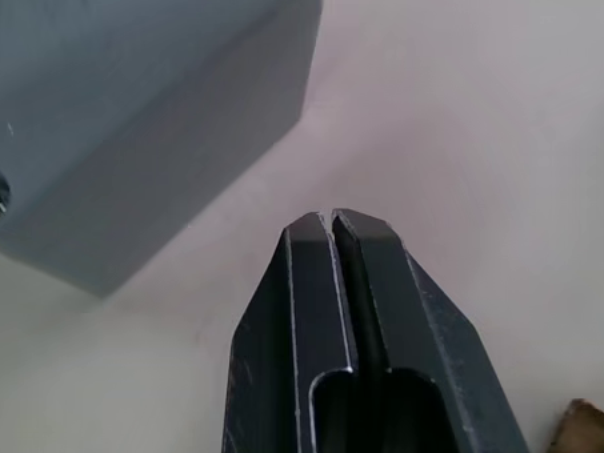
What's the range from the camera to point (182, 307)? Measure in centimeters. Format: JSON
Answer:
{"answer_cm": 11.8}
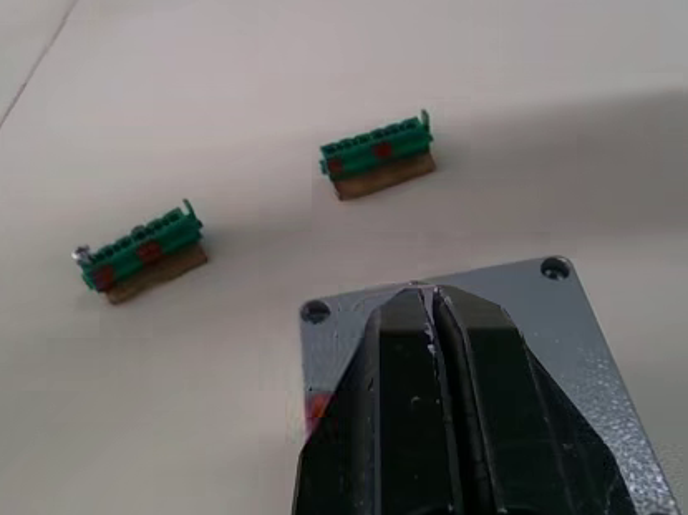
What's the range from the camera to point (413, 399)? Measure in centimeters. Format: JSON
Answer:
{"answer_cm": 6.8}
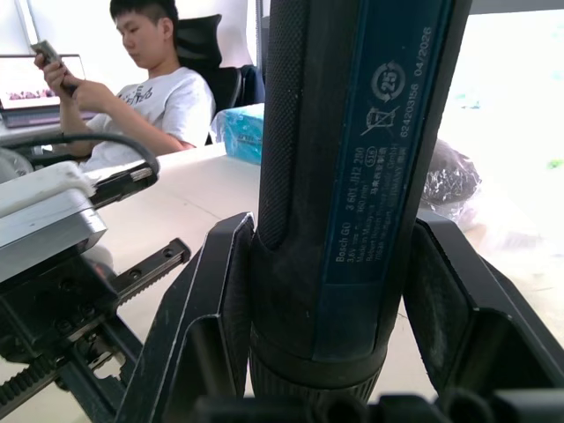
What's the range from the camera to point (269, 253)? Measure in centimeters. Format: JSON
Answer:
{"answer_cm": 7.4}
